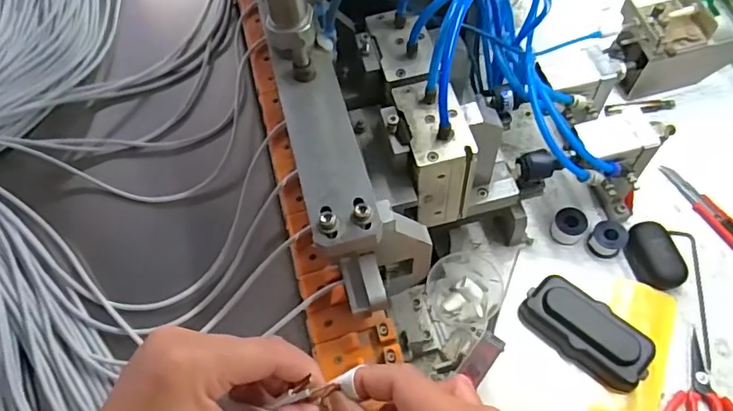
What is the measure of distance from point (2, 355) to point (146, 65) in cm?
28.9

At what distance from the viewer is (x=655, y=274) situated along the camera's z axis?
47.8 cm

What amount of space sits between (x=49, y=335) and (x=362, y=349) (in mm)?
218

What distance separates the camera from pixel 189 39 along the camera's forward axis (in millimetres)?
525

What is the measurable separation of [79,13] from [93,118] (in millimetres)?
123

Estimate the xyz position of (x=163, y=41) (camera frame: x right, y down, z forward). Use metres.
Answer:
(-0.202, -0.163, 0.536)

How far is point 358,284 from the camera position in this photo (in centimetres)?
33.9

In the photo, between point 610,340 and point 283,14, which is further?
point 610,340

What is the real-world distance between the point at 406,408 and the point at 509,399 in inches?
9.48

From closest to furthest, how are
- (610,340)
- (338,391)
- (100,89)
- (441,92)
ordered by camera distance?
(338,391)
(441,92)
(610,340)
(100,89)

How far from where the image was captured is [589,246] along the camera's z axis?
514 mm

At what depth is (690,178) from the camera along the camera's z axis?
1.749ft

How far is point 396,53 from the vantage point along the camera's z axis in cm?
39.8

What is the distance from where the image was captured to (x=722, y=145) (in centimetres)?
55.0

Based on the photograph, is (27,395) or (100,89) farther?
(100,89)

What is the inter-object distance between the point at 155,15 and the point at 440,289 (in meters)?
0.400

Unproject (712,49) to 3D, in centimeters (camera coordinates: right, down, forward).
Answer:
(35.9, -16.3, 55.8)

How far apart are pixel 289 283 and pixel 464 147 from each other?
0.522 ft

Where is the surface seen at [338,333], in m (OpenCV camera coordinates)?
(-0.018, 0.086, 0.358)

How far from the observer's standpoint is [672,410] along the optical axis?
1.434 ft

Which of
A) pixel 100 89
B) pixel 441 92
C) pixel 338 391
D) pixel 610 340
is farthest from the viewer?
pixel 100 89

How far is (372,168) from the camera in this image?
0.381 meters

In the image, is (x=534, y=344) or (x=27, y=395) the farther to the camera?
(x=534, y=344)
